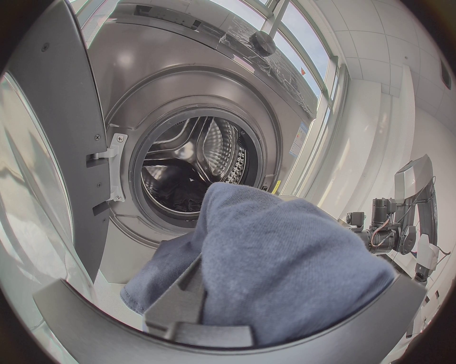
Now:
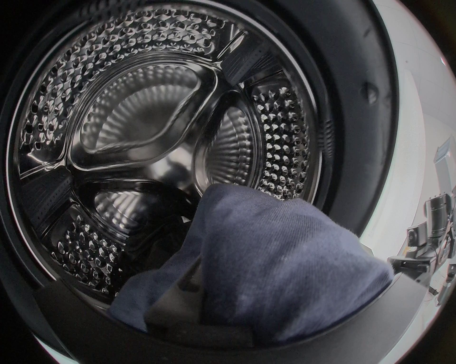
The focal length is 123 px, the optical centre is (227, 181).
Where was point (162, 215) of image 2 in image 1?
[178, 177]
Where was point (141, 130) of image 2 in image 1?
[168, 134]
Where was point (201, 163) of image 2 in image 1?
[200, 148]
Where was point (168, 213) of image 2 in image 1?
[182, 176]
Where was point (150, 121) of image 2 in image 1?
[173, 129]
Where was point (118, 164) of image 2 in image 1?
[158, 150]
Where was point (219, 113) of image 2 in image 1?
[208, 121]
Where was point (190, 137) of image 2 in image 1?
[194, 136]
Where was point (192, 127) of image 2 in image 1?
[194, 131]
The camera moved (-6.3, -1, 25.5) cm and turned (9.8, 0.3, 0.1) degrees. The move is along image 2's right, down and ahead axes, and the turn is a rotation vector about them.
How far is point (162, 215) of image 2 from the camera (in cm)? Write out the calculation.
In image 1: (178, 177)
Lens distortion: too large to triangulate
Depth by eye ≈ 27.4 cm
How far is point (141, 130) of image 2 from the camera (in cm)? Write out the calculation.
In image 1: (168, 134)
Lens distortion: too large to triangulate
Depth by eye ≈ 20.0 cm
